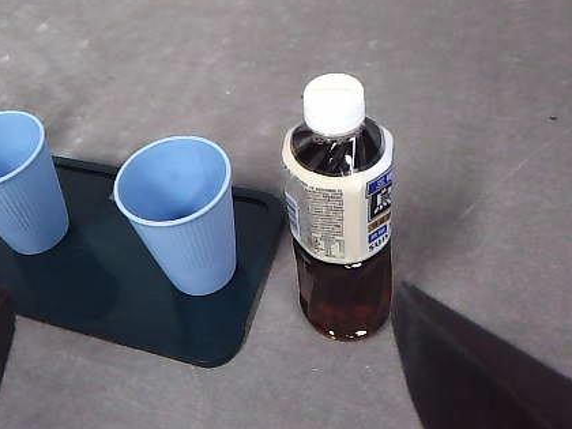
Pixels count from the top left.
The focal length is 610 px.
The TCP must translate sideways to align with the tray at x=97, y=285, by three inches left.
From the hand's current position, the bottle at x=338, y=151 is to the right.
Measured along the approach axis, the fingertips are short of the bottle at x=338, y=151 by eight inches.
The along-axis distance from the fingertips to the tray works out to thirteen inches.
